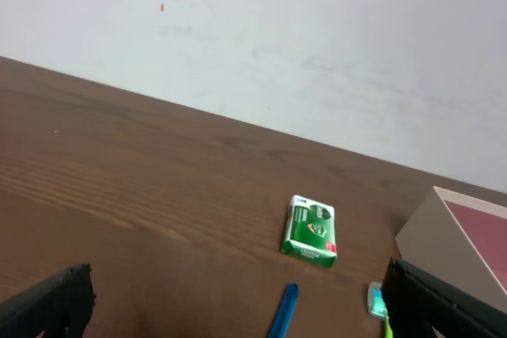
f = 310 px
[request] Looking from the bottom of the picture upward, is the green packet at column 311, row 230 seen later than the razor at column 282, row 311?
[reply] Yes.
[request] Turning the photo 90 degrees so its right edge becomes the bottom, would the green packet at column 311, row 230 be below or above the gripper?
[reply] Below.
